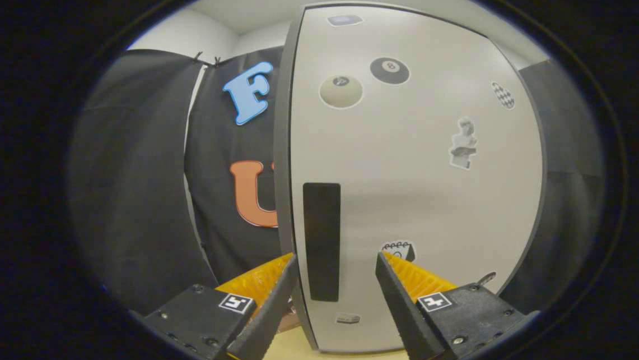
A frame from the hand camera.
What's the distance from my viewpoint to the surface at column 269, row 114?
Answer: 71.3 centimetres
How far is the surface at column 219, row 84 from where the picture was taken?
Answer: 72.5 centimetres
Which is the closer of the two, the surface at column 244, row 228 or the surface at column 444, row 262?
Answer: The surface at column 444, row 262
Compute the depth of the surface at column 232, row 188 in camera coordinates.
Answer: 69.5 centimetres
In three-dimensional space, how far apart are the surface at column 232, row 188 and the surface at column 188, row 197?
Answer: 27.6 centimetres
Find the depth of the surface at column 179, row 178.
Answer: 63.9 centimetres
